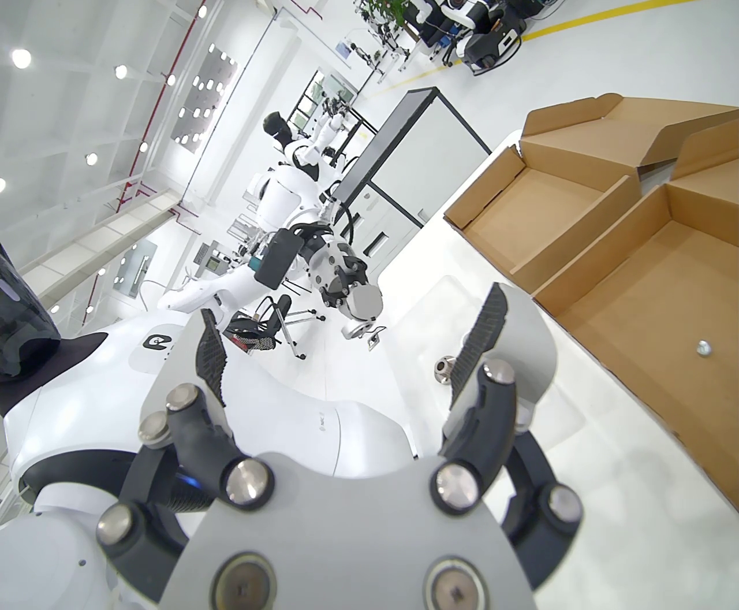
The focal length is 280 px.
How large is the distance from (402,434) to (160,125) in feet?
23.478

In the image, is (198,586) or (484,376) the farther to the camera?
(484,376)

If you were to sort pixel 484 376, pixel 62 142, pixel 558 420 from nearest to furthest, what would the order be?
pixel 484 376, pixel 558 420, pixel 62 142

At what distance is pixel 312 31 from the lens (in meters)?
4.521

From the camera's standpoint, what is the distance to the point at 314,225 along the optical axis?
1.291 ft

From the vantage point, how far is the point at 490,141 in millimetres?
2109

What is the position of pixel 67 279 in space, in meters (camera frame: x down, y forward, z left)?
(-0.267, 4.168, 4.466)

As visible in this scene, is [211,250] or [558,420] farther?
[211,250]

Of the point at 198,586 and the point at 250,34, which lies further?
the point at 250,34

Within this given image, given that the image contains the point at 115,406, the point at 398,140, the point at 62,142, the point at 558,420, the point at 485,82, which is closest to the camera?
the point at 115,406

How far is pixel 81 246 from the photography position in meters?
4.567

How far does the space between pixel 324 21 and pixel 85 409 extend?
20.805 ft

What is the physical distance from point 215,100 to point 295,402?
6659mm

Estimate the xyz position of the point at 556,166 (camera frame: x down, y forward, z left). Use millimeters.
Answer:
(-263, 529, -407)

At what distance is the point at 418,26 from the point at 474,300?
371.0 cm

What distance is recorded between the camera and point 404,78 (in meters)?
4.233

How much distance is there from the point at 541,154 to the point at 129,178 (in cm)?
720.3

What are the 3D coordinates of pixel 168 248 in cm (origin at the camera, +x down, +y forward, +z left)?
(-101.1, 581.9, 391.7)

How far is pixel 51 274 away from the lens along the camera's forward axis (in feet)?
13.297

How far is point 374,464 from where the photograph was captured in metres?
0.482

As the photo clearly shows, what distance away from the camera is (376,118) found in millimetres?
4256

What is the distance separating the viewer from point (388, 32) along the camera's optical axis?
389.9 centimetres

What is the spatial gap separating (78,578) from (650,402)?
0.586 metres
